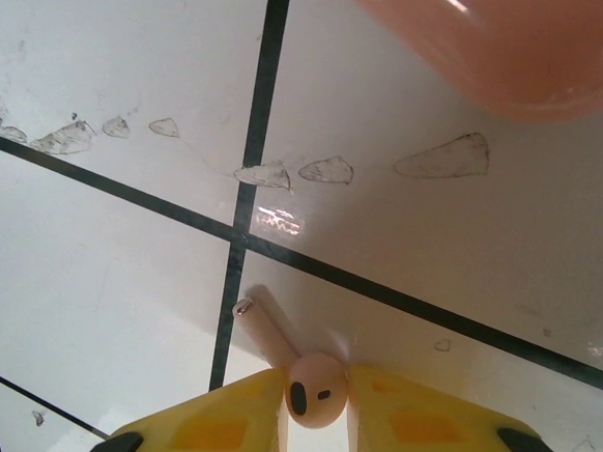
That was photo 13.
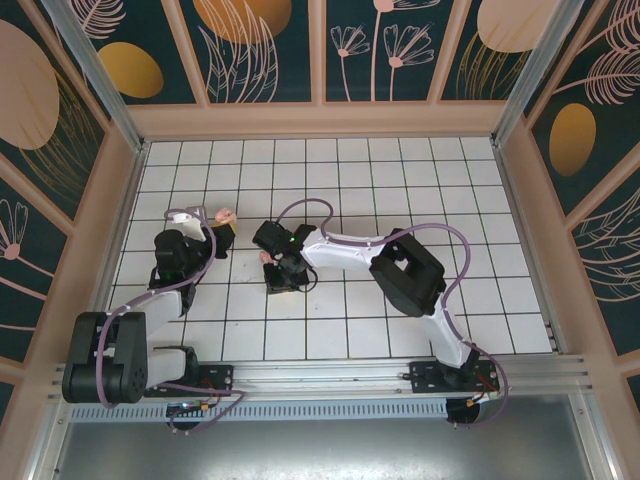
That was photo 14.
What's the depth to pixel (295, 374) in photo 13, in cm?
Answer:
Approximately 9.1 centimeters
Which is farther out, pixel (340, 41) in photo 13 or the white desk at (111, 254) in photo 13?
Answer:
The white desk at (111, 254) in photo 13
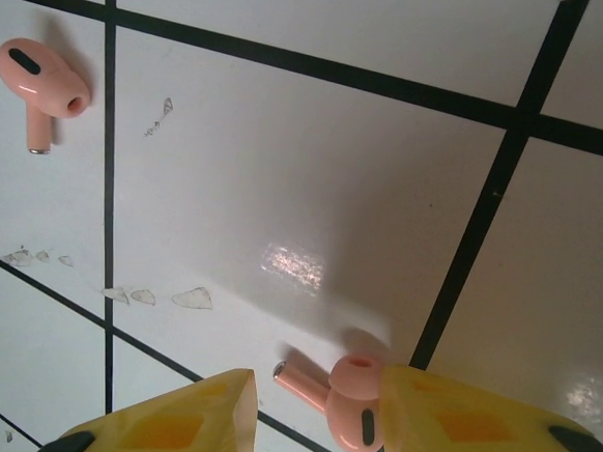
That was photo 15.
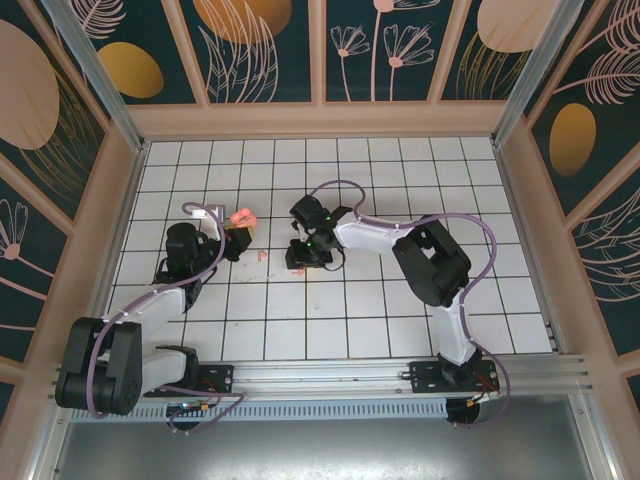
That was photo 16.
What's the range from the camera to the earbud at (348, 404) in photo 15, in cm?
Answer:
Approximately 9.7 centimeters
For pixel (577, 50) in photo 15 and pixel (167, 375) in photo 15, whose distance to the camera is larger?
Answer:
Pixel (167, 375) in photo 15
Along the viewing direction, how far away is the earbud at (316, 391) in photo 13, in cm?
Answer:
Approximately 8.8 centimeters
